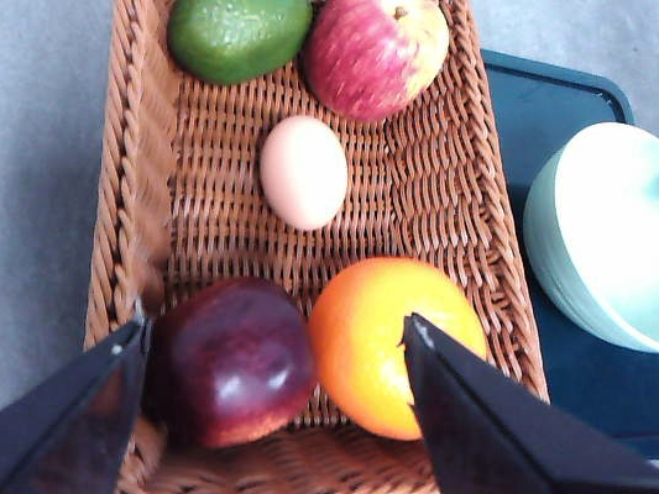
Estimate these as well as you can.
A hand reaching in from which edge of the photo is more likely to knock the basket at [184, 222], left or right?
left
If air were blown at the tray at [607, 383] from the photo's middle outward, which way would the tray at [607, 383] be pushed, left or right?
right
